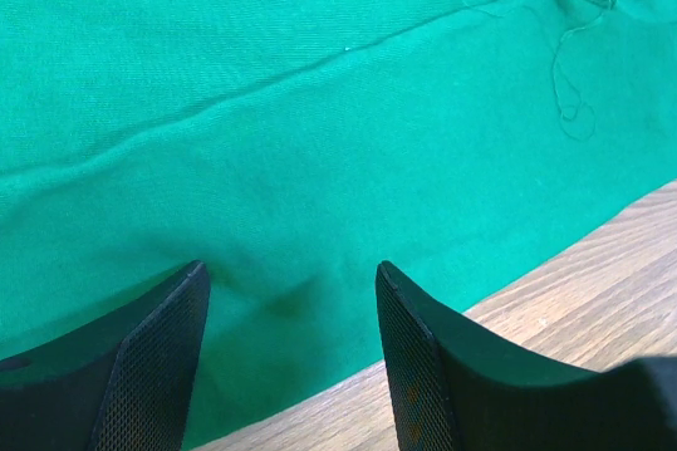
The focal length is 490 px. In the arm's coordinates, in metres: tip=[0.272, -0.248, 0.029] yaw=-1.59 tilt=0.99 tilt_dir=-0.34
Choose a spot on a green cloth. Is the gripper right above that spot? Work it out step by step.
Green cloth: at (297, 96)
Going straight down, the gripper lands at: (275, 271)
Gap right in the image ≈ 0.007 m
Gap up in the image ≈ 0.058 m
Image right, in the arm's axes = (cos(yaw), sin(yaw)) = (cos(-1.59), sin(-1.59)) = (-0.019, -1.000)
Image up, in the arm's axes = (-sin(yaw), cos(yaw)) = (1.000, -0.019)
Move = gap right × image right + gap up × image up = 0.007 × (-0.019, -1.000) + 0.058 × (1.000, -0.019) = (0.058, -0.008) m
New position = tip + move = (0.272, -0.248) + (0.058, -0.008) = (0.330, -0.256) m
Distance to move = √(0.058² + (-0.008)²) = 0.059 m
Lined up (within 0.02 m)? 0.059 ≥ 0.02, so no
